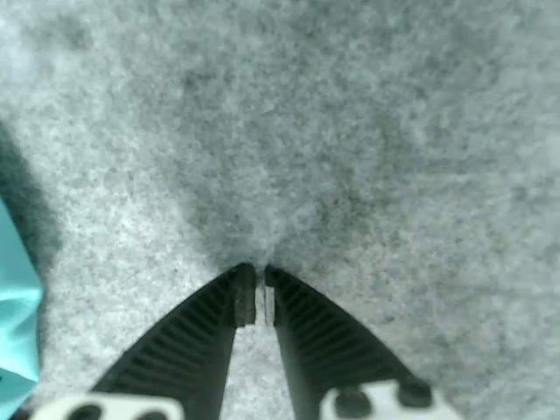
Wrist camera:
- If I'm looking through this camera, how far away is the spot at pixel (528, 362)? Use inches. Use a full sentence.
- The scene depth at the spot at pixel (528, 362) is 6.0 inches.
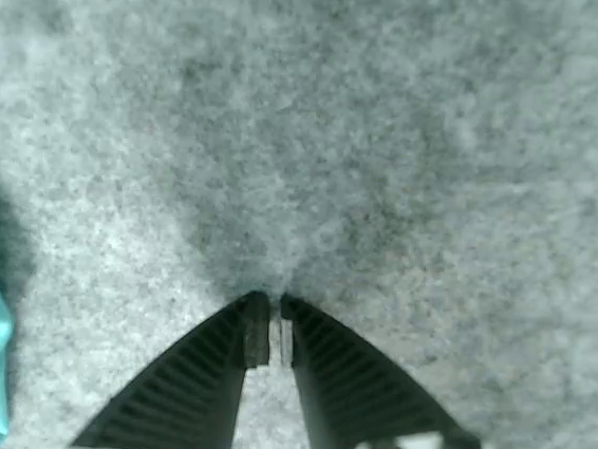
- If I'm looking through this camera, how far away is the spot at pixel (253, 381)? Use inches. Use a full sentence.
- The scene depth at the spot at pixel (253, 381) is 5.5 inches.
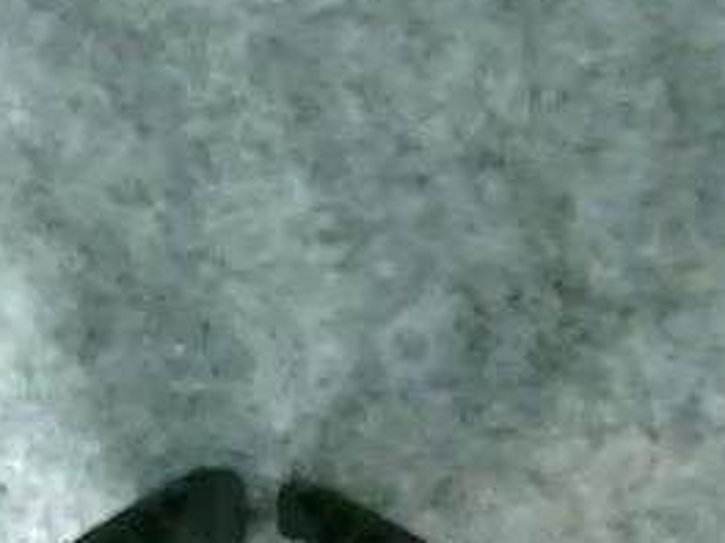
- If I'm looking through this camera, how far away is the spot at pixel (453, 194)? Use inches. Use a full sentence.
- The scene depth at the spot at pixel (453, 194) is 5.4 inches.
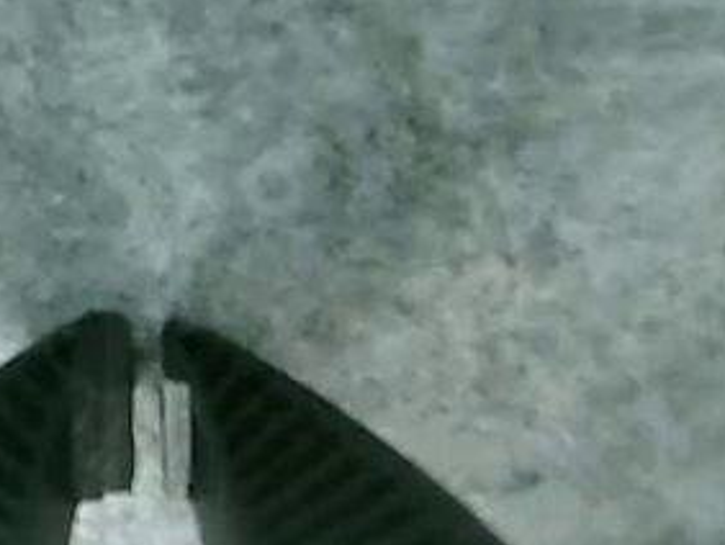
- If I'm looking through this camera, how far away is the spot at pixel (363, 487)? Use inches. Use a full sentence.
- The scene depth at the spot at pixel (363, 487) is 4.2 inches.
